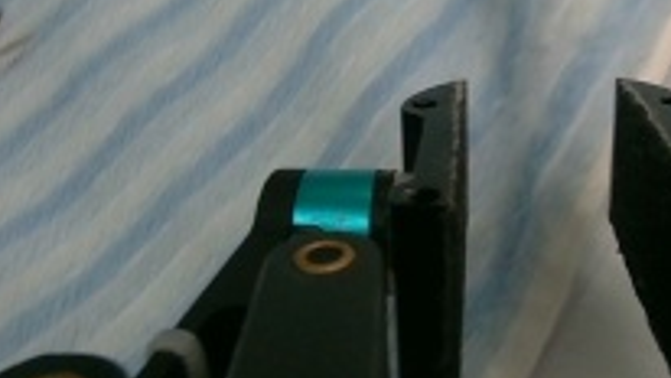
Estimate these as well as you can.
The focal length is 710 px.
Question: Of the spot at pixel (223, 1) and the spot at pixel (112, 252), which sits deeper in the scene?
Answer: The spot at pixel (223, 1)

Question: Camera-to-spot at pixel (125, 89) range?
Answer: 15 cm

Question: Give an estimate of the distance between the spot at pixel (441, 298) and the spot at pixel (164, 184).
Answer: 8 cm

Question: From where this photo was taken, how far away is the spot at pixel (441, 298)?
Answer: 7 cm

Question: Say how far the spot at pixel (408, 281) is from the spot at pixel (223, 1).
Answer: 11 cm

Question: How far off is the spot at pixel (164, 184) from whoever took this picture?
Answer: 14 cm

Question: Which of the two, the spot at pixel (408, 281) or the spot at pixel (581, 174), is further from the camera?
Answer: The spot at pixel (581, 174)

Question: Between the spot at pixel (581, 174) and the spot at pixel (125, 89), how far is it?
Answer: 9 cm

